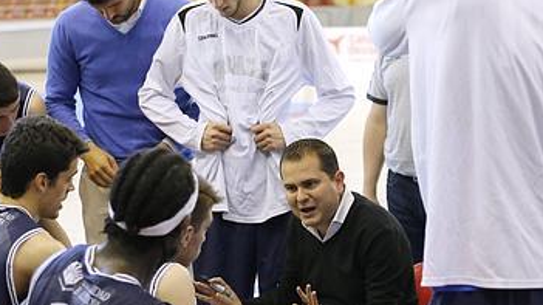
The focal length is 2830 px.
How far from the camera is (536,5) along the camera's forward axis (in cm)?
616

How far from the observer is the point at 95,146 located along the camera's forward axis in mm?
10564

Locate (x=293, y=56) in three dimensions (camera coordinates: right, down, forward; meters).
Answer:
(0.08, -0.34, 9.99)

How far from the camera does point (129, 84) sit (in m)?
10.8

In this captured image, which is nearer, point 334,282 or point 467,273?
point 467,273

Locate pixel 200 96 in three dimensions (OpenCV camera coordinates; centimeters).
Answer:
(-25, -20, 1003)

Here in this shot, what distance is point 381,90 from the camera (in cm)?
1104

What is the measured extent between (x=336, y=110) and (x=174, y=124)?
0.59 m

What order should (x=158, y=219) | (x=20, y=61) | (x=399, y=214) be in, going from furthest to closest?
(x=20, y=61)
(x=399, y=214)
(x=158, y=219)

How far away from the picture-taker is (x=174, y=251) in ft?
20.4

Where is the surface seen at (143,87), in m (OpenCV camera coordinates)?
(-0.47, -0.24, 10.34)

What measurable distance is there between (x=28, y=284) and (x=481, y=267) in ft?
4.71

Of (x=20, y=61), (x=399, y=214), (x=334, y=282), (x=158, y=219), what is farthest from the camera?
(x=20, y=61)

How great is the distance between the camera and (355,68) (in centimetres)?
3674

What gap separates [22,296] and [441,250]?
4.34 feet

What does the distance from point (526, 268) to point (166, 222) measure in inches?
31.2

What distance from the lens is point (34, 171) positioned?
7415mm

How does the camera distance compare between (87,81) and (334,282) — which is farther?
(87,81)

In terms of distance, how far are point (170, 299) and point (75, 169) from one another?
51.2 inches

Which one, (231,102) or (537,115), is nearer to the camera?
(537,115)

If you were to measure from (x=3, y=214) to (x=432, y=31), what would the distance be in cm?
155

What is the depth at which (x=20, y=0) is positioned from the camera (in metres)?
47.2

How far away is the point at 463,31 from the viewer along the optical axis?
6.14 m
